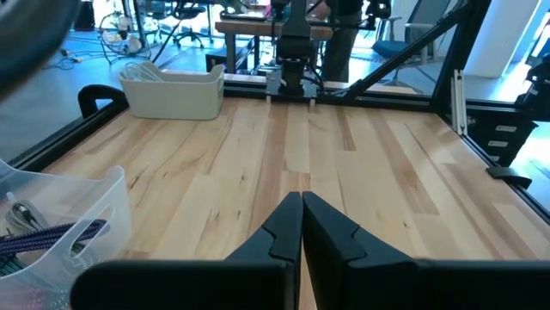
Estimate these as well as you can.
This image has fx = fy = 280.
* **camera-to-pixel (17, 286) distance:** 204 mm
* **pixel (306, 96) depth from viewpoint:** 676 mm
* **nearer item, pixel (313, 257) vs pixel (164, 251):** pixel (313, 257)
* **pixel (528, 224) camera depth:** 375 mm
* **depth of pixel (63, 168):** 426 mm
